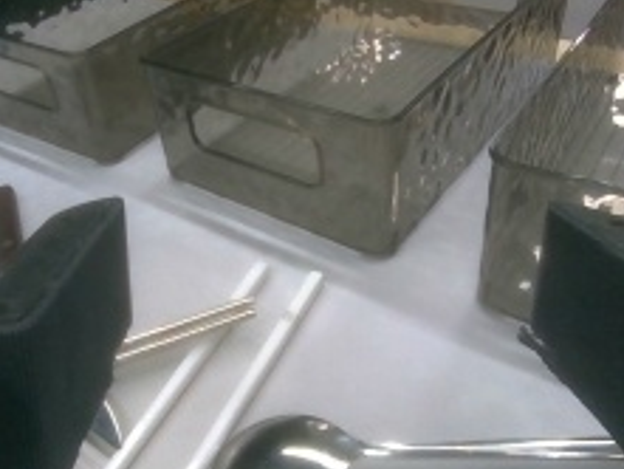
From the camera, how far is the spot at pixel <408, 18>? 49.8 centimetres
Looking at this photo, would you say the spot at pixel <21, 363> is nearer to the camera than the spot at pixel <7, 40>? Yes or no? Yes
What is the distance between the spot at pixel <4, 374> and the spot at pixel <487, 340>, measured point to point? 22.2 centimetres
The spot at pixel <187, 315> and the spot at pixel <275, 456>: which of them is farther from the lens? The spot at pixel <187, 315>
Could you work out the distance between the spot at pixel <21, 363> and the spot at pixel <7, 40>? 35.3 centimetres
Tell me the distance between the spot at pixel <187, 315> and the spot at pixel <275, 456>. 8.4 centimetres
